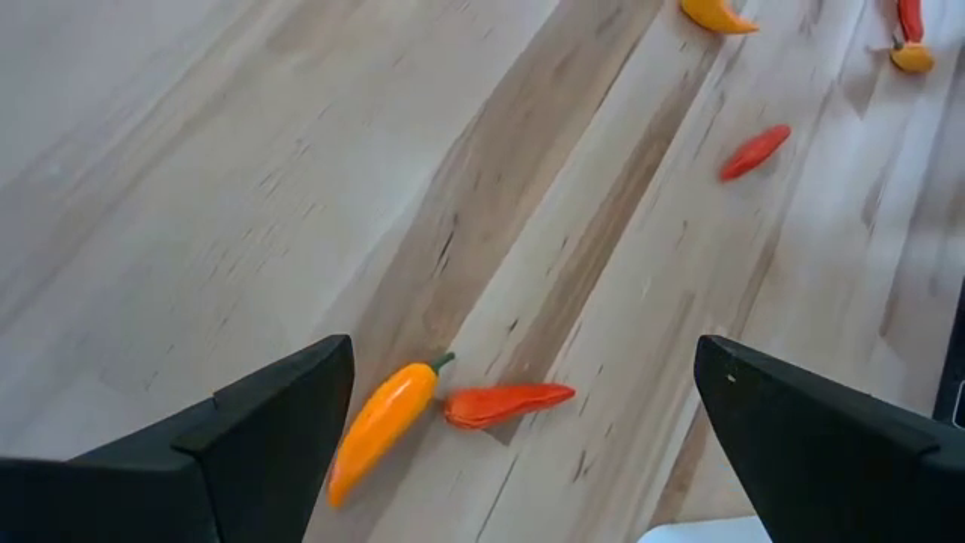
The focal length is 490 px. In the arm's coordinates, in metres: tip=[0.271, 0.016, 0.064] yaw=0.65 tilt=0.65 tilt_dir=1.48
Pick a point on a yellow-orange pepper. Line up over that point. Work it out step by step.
Yellow-orange pepper: pixel (389, 412)
Going straight down, the gripper lands at: (417, 350)
Offset right in the picture ≈ -0.013 m
Offset up in the picture ≈ -0.019 m
Picture right, in the arm's axes = (cos(yaw), sin(yaw)) = (cos(0.65), sin(0.65)) = (0.796, 0.605)
Picture up, in the arm's axes = (-sin(yaw), cos(yaw)) = (-0.605, 0.796)
Move = offset right * picture right + offset up * picture up = -0.013 * (0.796, 0.605) + (-0.019) * (-0.605, 0.796) = (0.001, -0.023) m
Goal = tip + move = (0.271, 0.016) + (0.001, -0.023) = (0.272, -0.007) m
Distance to move = sqrt(0.001^2 + (-0.023)^2) = 0.023 m
Lined up before moving (within 0.02 m)? 0.023 >= 0.02, so no
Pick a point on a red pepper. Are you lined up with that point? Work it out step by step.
Red pepper: pixel (756, 151)
Going straight down, the gripper lands at: (417, 350)
Offset right in the picture ≈ 0.188 m
Offset up in the picture ≈ 0.104 m
Picture right, in the arm's axes = (cos(yaw), sin(yaw)) = (cos(0.65), sin(0.65)) = (0.796, 0.605)
Picture up, in the arm's axes = (-sin(yaw), cos(yaw)) = (-0.605, 0.796)
Move = offset right * picture right + offset up * picture up = 0.188 * (0.796, 0.605) + 0.104 * (-0.605, 0.796) = (0.087, 0.197) m
Goal = tip + move = (0.271, 0.016) + (0.087, 0.197) = (0.358, 0.213) m
Distance to move = sqrt(0.087^2 + 0.197^2) = 0.215 m
Lined up (within 0.02 m)? 0.215 >= 0.02, so no
